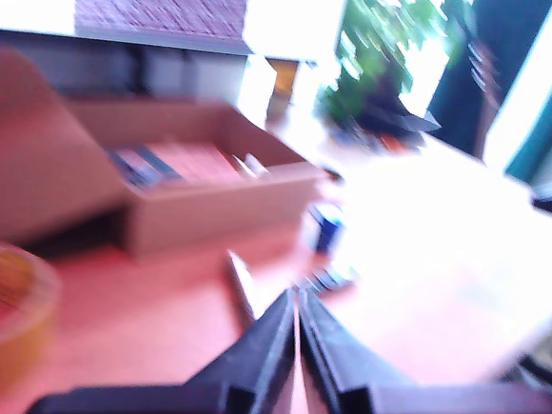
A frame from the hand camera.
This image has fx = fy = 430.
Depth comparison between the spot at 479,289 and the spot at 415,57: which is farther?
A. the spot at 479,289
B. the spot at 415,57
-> B
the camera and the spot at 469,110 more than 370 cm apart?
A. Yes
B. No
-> B
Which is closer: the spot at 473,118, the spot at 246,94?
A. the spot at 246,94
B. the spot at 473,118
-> A
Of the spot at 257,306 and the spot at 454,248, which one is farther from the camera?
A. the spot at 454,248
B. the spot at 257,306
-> A
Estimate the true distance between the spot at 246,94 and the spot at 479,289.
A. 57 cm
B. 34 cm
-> A
